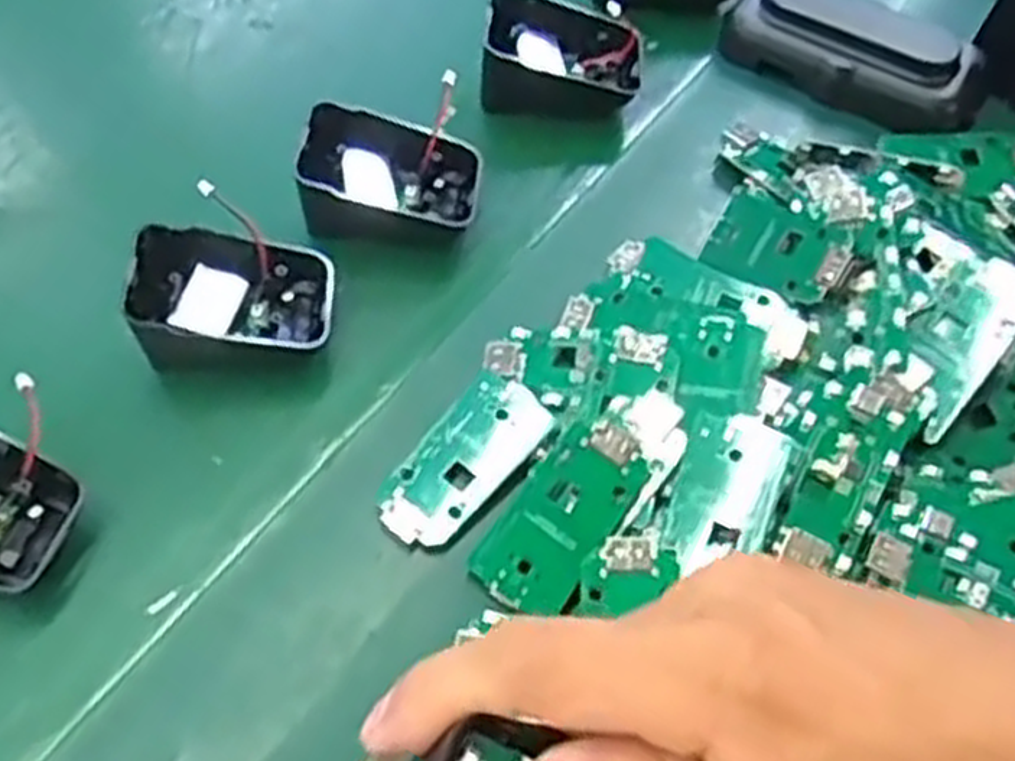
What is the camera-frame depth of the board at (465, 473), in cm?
36.8
